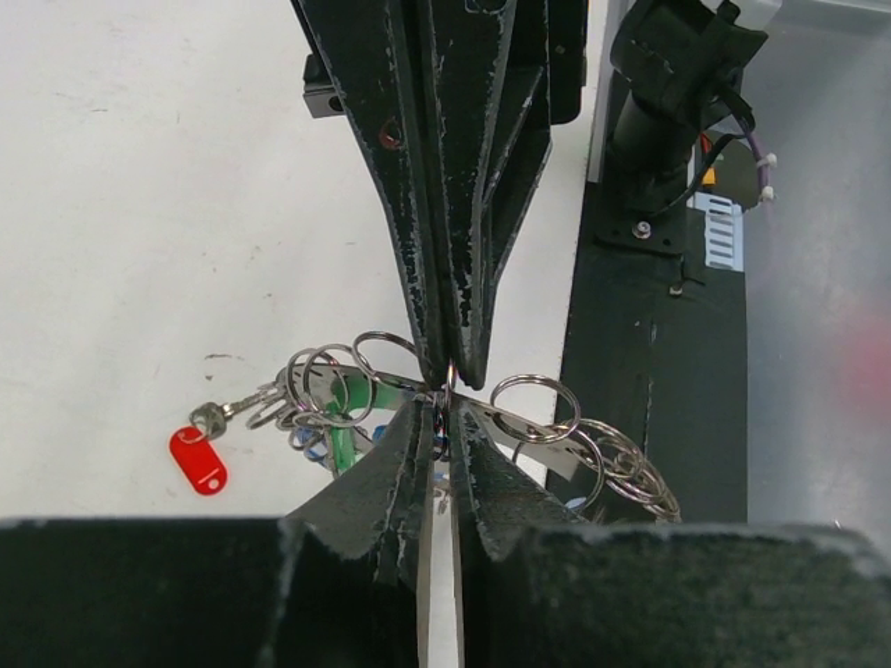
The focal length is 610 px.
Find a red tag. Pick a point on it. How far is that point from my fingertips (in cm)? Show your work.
Where the fingertips would meet: pixel (442, 415), depth ≈ 14.9 cm
Red tag: pixel (191, 451), depth ≈ 37.9 cm
Forward = object depth − fingertip depth = 37.9 − 14.9 = 23.0 cm
Right of the fingertips ≈ -16.0 cm
Down from the fingertips ≈ 5.1 cm
Straight-line distance = √(forward² + right² + down²) = √(23.0² + (-16.0)² + 5.1²) = 28.5 cm
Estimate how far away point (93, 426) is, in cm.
38.8
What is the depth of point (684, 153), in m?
0.464
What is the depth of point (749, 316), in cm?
44.0
